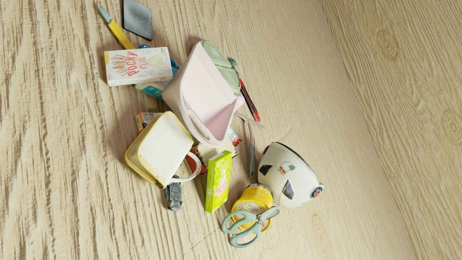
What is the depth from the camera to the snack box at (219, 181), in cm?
90.4
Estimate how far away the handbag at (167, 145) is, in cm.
80.1
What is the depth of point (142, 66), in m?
0.81
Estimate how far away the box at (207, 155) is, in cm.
95.4
